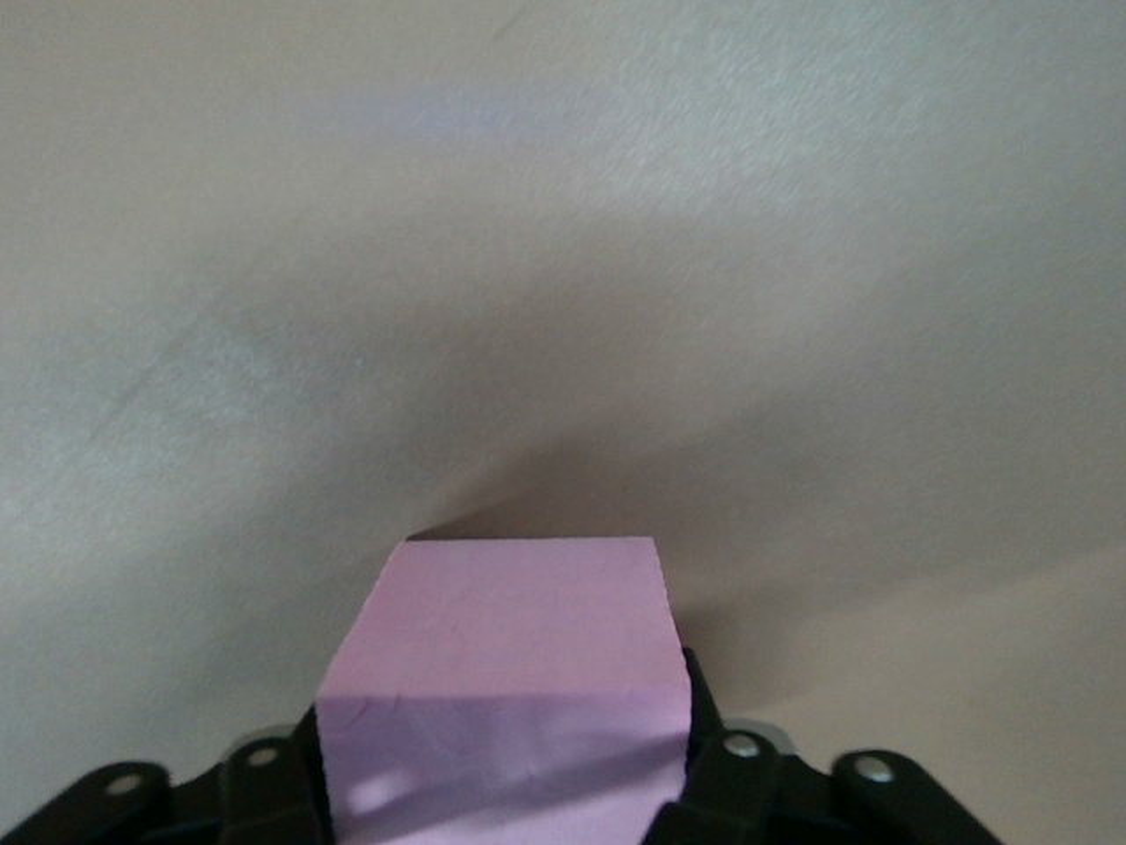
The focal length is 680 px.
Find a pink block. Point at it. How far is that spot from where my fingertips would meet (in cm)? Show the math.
Where the fingertips would meet: at (522, 673), depth: about 16.4 cm
Pink block: at (505, 696), depth: about 10.9 cm
Ahead = object depth - fingertip depth = 10.9 - 16.4 = -5.5 cm
Right of the fingertips: about 0.1 cm
Down from the fingertips: about -1.6 cm
Total distance = sqrt(ahead^2 + right^2 + down^2) = sqrt((-5.5)^2 + 0.1^2 + (-1.6)^2) = 5.7 cm
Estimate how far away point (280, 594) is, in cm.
17.7
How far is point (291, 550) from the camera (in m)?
0.173
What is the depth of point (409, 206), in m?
0.149
